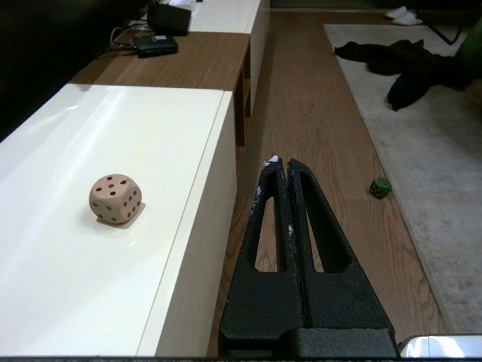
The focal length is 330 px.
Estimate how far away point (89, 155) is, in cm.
51.6
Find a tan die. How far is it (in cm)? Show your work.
Position in the image: (115, 198)
Endpoints: (89, 199), (141, 199)
Size in pixels = 141 - 89 = 52 px
Real size ≈ 6.2 cm
Depth = focal length * real size / size in pixels = 330 * 6.2 / 52 = 39.3 cm
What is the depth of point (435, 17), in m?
2.353
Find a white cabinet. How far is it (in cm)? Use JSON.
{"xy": [35, 271], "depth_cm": 36.7}
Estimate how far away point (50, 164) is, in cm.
50.2
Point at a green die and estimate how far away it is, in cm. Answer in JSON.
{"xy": [379, 187], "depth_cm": 100.3}
